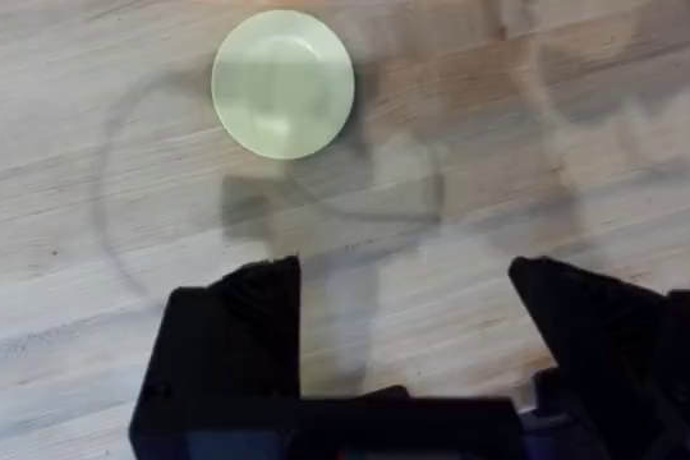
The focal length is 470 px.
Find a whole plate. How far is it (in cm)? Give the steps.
Position in the image: (281, 84)
Edges: (211, 84), (354, 84)
Size in pixels = 354 - 211 = 143 px
True size: about 11.5 cm
Depth = focal length * true size / size in pixels = 470 * 11.5 / 143 = 37.8 cm
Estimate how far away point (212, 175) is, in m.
0.393
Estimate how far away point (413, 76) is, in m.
0.390
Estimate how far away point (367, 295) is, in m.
0.431
